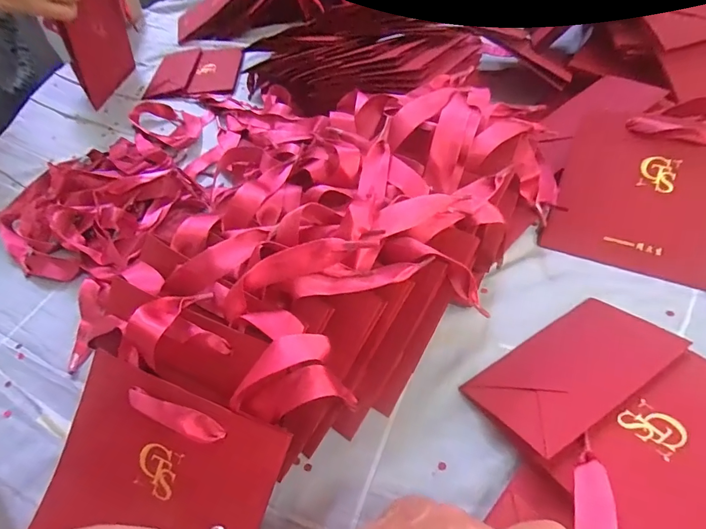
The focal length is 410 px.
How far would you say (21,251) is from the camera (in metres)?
0.377

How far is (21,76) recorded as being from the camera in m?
0.688

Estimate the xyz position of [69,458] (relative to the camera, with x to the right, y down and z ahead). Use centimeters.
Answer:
(-18.3, 12.6, 24.5)

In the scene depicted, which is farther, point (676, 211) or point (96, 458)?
point (676, 211)

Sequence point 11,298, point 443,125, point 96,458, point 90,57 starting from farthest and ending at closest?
point 90,57 → point 11,298 → point 443,125 → point 96,458

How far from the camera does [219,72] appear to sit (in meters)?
0.635

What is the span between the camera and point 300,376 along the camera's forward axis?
0.228 meters

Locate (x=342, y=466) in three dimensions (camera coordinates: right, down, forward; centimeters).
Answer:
(-0.8, 13.4, 27.0)

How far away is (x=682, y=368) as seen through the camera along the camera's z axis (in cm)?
28.9

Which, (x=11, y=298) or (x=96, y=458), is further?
(x=11, y=298)

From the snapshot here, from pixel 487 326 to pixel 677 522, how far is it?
0.149 metres

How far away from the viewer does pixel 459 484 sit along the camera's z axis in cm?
26.5

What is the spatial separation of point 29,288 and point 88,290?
8.9cm

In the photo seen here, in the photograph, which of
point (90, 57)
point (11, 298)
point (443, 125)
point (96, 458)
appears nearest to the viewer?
point (96, 458)

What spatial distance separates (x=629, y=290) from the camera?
0.349m

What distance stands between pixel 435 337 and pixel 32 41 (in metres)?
0.873

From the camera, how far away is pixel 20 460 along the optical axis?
0.265m

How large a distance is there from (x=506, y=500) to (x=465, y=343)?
0.356 feet

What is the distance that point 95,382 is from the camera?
0.806 ft

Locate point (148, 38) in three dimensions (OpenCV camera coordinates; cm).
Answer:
(-37.8, -41.6, 71.4)

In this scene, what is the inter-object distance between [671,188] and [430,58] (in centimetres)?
24.4

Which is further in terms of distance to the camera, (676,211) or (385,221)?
(676,211)

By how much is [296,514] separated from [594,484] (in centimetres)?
17.1
